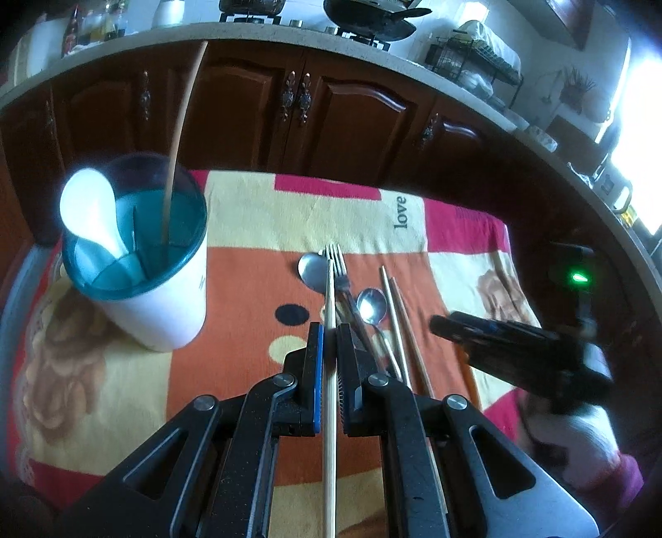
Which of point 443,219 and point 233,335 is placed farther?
point 443,219

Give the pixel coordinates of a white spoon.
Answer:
(89, 207)

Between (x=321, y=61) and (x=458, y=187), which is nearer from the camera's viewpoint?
(x=321, y=61)

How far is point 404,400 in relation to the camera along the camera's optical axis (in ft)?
0.230

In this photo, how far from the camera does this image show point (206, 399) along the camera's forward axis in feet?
0.213

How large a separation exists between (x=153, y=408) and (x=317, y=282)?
0.738ft

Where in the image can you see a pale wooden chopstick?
(330, 393)

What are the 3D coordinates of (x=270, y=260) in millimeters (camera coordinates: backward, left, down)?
(-304, 68, -13)

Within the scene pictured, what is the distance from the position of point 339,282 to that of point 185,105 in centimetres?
24.7

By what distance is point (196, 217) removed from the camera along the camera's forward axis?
167 millimetres

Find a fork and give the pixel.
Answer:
[337, 265]

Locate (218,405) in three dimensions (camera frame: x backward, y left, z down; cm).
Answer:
(-6.4, 3.3, 4.0)

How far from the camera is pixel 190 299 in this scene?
172 millimetres

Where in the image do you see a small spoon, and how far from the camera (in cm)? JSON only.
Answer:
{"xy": [371, 305], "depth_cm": 29.0}

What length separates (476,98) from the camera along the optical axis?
56.6 cm

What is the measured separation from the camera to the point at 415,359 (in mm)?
268

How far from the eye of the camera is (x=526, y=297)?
0.405 metres

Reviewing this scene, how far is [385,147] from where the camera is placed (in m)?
0.715

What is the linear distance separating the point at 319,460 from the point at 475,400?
196 millimetres

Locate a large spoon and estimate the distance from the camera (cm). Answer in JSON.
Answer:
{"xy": [313, 269], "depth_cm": 30.6}

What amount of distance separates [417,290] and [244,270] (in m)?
0.229

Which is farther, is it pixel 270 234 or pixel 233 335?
pixel 270 234
